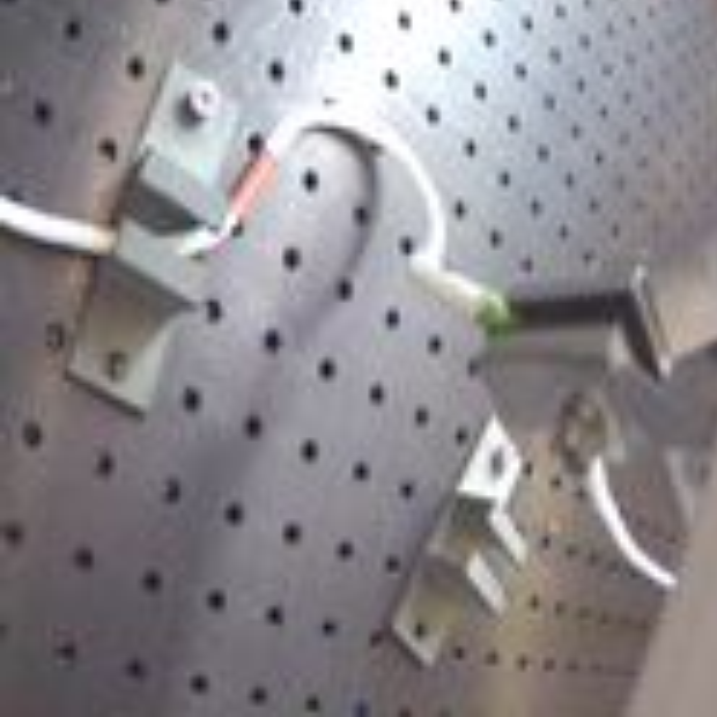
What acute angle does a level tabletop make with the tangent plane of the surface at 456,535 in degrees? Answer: 90
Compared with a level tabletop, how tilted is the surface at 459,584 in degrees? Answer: 88
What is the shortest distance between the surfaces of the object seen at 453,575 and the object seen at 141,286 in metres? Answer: 0.122
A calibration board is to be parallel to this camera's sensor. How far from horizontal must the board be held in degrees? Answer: 33
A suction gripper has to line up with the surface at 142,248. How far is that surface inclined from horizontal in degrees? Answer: 6
